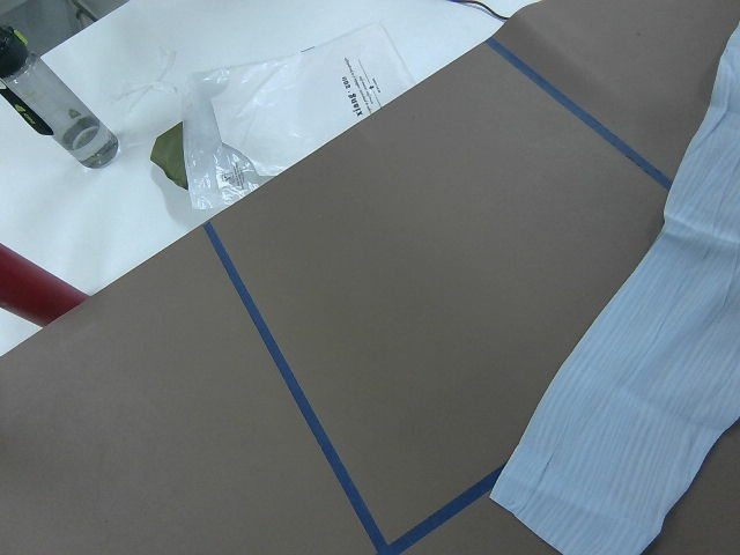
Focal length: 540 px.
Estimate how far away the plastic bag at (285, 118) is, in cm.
76.2
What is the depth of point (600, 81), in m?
0.578
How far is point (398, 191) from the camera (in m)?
0.576
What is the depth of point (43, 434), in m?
0.545
